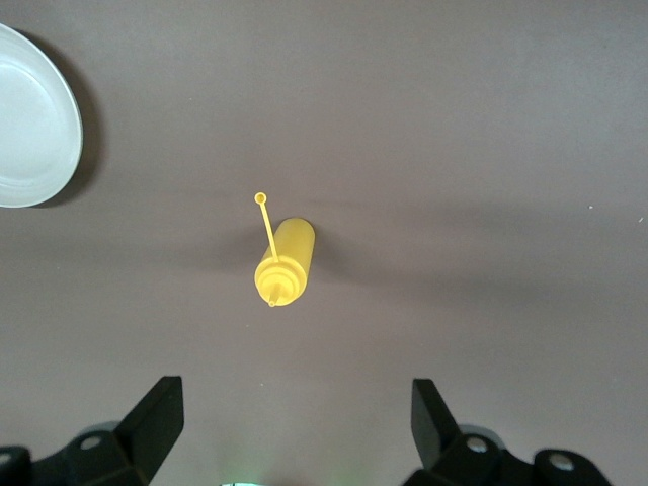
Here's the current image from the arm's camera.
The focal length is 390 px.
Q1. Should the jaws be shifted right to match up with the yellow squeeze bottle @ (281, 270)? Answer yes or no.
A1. no

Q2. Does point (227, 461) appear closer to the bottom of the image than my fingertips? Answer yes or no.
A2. yes

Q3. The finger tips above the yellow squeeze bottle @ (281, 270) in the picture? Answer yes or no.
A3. no

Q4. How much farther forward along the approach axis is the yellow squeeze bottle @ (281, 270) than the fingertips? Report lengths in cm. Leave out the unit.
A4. 18.5

